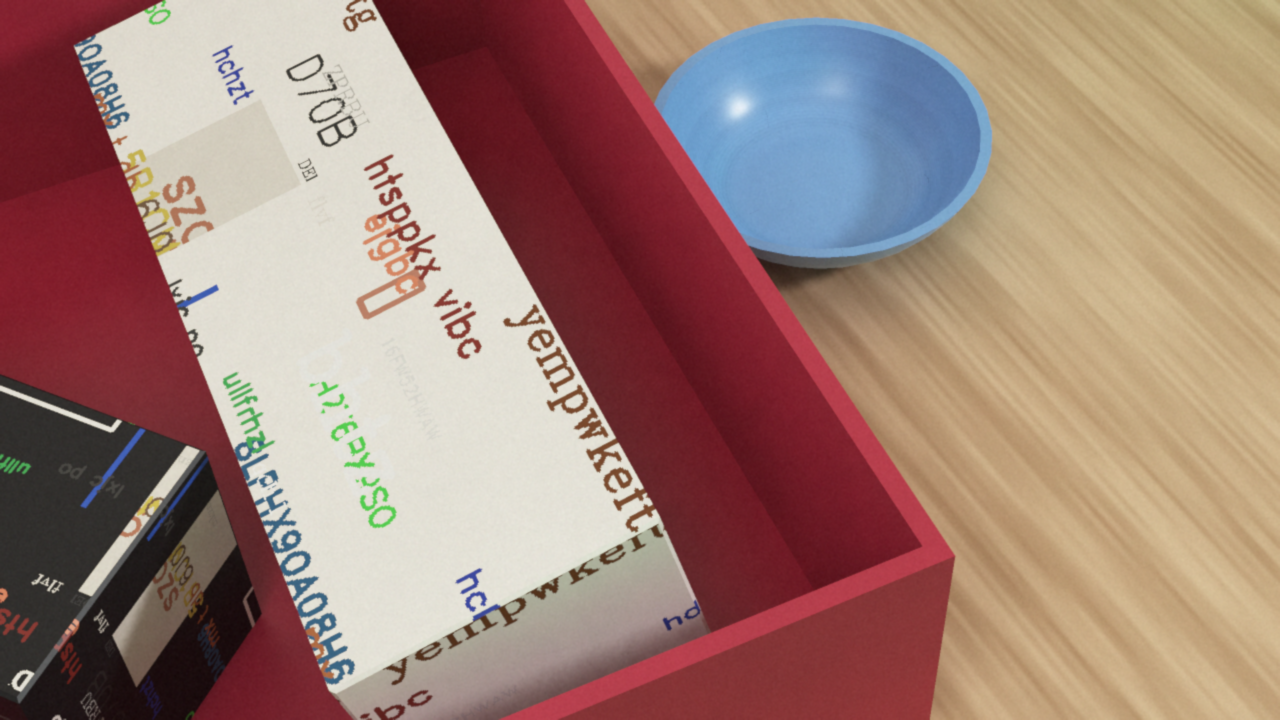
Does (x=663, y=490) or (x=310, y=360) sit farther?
(x=663, y=490)

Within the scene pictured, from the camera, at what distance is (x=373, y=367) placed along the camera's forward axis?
16.05 inches

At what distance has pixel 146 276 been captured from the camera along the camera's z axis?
0.527m

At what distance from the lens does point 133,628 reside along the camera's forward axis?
1.322 feet

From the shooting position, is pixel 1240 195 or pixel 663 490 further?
pixel 1240 195

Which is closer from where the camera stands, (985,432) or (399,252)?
(399,252)

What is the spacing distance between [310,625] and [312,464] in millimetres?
37

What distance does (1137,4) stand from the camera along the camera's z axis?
0.587m

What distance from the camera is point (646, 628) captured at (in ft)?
1.306

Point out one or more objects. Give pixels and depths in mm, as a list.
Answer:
- bowl [829,137]: 550 mm

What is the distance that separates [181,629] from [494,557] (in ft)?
0.287

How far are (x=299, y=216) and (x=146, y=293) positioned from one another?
0.104 meters

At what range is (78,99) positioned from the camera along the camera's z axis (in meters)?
0.533

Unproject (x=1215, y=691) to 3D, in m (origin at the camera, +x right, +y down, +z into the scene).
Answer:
(0.129, 0.074, 0.439)

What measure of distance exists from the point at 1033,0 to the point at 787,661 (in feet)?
0.932

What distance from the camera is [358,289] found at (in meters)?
0.421

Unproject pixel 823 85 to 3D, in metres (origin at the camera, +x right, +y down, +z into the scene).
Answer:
(0.052, -0.077, 0.553)

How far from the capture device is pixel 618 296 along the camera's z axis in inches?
20.33
